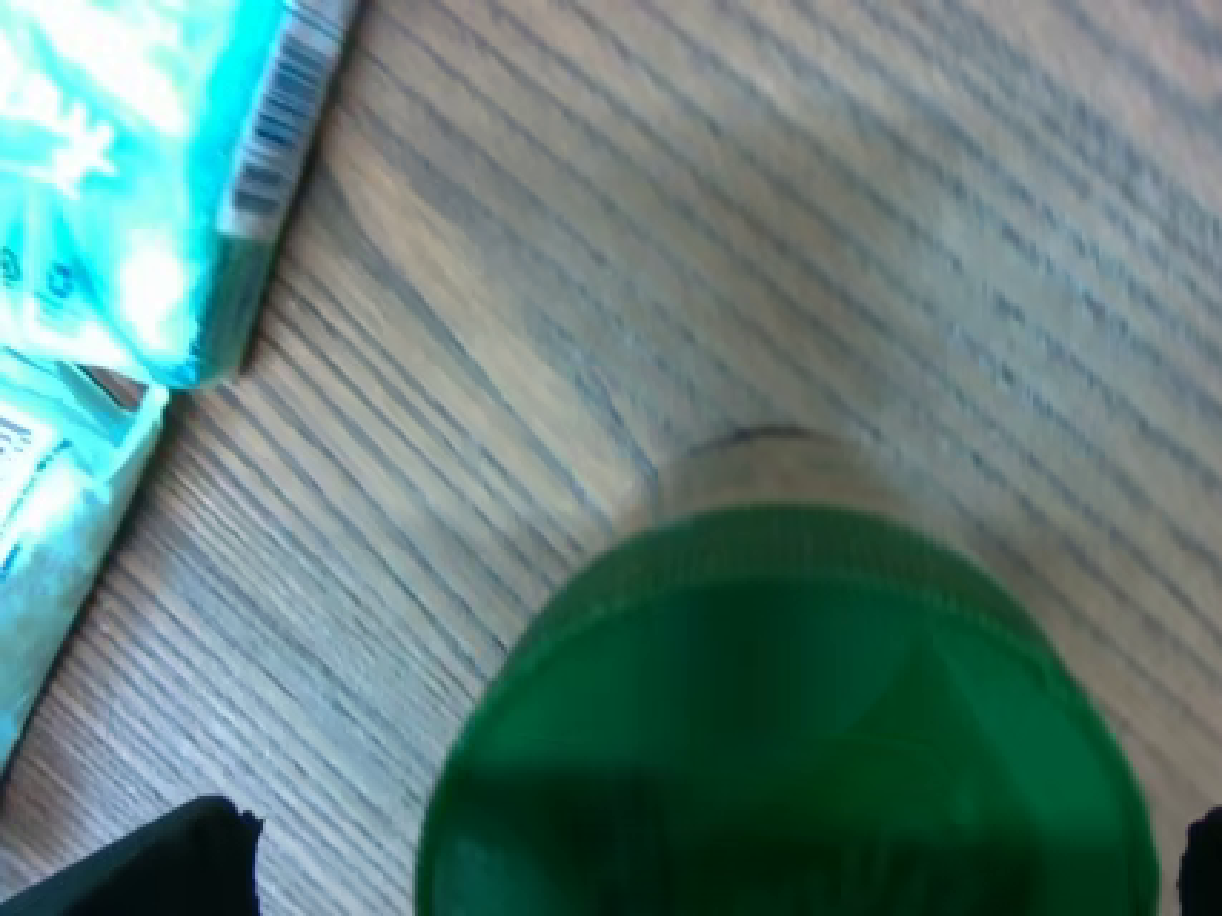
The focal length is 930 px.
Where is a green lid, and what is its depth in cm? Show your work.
Position in the image: (785, 820)
Endpoints: (447, 769), (1125, 766)
Span in pixels = sqrt((1125 - 447)**2 + (769 - 766)**2) = 678 px
Physical span ~ 5.8 cm
Distance = focal length * physical span / span in pixels = 930 * 5.8 / 678 = 8.0 cm
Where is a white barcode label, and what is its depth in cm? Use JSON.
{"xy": [296, 84], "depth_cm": 13.5}
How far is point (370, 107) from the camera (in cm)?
14.9
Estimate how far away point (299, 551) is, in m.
0.164
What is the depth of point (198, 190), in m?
0.130
